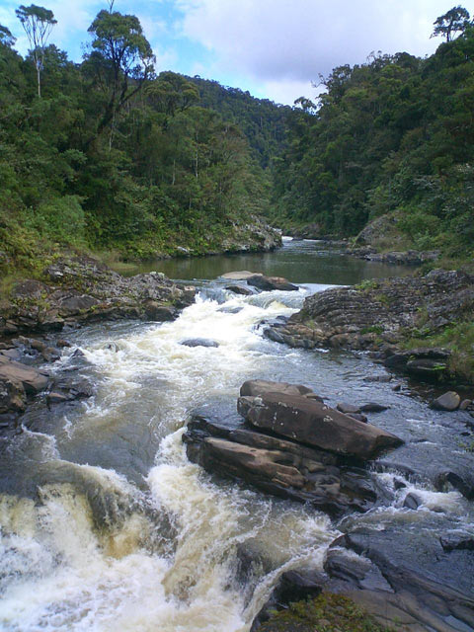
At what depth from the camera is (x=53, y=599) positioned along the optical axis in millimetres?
4949

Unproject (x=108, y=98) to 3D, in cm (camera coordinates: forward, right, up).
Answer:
(3005, -939, 1587)

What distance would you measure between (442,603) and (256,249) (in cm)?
3544

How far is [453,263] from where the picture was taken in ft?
55.4

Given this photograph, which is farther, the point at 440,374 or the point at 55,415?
the point at 440,374

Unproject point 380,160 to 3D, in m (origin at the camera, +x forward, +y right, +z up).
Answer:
(49.19, 17.14, 18.55)

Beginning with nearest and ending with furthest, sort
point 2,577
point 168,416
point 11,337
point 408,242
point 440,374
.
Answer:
point 2,577, point 168,416, point 440,374, point 11,337, point 408,242

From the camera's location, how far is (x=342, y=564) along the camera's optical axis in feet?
15.7

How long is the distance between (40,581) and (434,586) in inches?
184

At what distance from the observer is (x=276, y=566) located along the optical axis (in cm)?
507

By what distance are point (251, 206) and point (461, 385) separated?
36.4 meters

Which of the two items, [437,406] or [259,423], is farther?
[437,406]

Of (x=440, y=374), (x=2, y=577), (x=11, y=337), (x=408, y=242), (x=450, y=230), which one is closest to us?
(x=2, y=577)

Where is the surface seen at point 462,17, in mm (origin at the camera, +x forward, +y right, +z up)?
(50719, 27753, 36741)

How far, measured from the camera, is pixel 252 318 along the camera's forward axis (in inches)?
628

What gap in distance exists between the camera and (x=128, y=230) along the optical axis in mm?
29094

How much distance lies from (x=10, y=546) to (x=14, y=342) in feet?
26.6

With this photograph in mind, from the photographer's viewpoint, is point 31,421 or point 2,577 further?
point 31,421

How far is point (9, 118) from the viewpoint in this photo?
21.4 metres

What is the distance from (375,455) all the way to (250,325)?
28.8 feet

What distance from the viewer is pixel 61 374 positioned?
10406 mm

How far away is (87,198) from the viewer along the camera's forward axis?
87.7 feet

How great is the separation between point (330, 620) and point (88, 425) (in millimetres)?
5738
